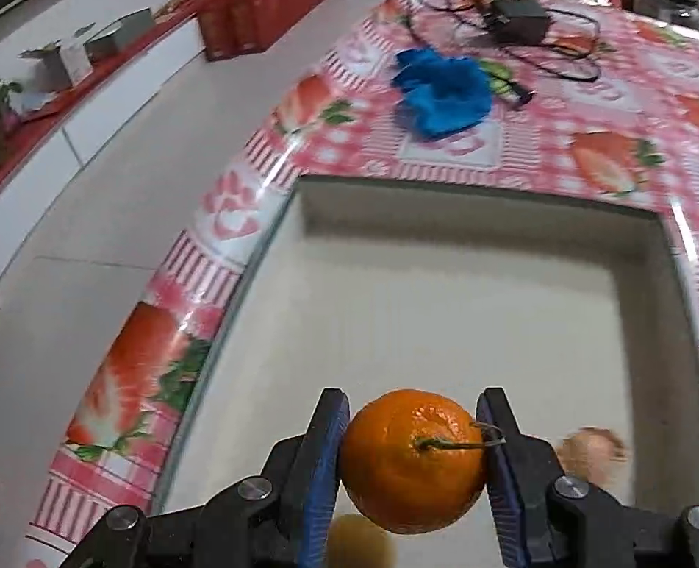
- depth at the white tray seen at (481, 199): 22.8 centimeters
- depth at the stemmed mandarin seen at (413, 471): 9.1 centimeters
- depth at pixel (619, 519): 6.1 centimeters
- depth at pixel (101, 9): 151.5 centimeters
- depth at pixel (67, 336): 97.7 centimeters
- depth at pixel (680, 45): 42.0 centimeters
